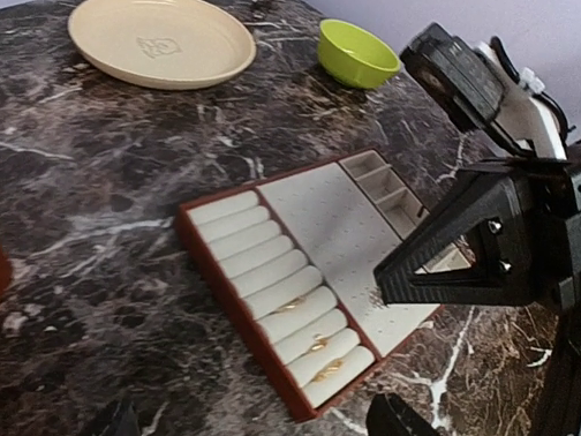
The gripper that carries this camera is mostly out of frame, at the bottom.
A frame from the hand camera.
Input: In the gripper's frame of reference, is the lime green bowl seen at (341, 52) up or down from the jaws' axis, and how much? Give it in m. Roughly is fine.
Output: The up/down offset of the lime green bowl seen at (341, 52) from the tool axis, in the tool frame, is 0.08 m up.
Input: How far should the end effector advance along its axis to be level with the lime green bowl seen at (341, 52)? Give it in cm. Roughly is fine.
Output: The axial distance from the jaws to the lime green bowl seen at (341, 52) is 40 cm.
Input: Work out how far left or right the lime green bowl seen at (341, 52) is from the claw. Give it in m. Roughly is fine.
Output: Taken left-right from the claw, the lime green bowl seen at (341, 52) is located 0.10 m to the right.
